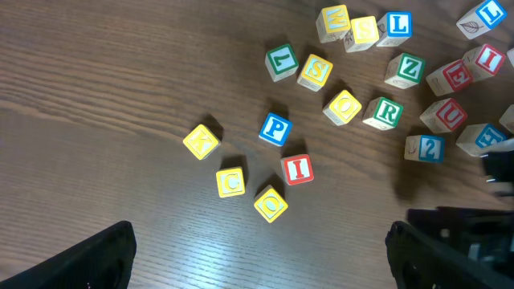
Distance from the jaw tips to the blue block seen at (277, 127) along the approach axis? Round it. About 0.21 metres along the axis.
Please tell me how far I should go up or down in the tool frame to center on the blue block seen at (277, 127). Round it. The up/down move of the end effector in its own frame that lines it up with the blue block seen at (277, 127) is 0.04 metres down.
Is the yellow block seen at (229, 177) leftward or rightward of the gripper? The yellow block seen at (229, 177)? left.
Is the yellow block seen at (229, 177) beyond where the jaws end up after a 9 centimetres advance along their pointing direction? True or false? true
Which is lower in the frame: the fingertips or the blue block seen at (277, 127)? In the frame, the fingertips appear lower than the blue block seen at (277, 127).
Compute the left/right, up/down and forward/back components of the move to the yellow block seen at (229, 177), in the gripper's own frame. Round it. Shift 0.03 metres to the left, 0.09 metres down and 0.18 metres forward.
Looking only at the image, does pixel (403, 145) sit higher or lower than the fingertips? Pixel (403, 145) is higher in the image.
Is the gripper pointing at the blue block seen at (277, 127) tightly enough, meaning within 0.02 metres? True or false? false
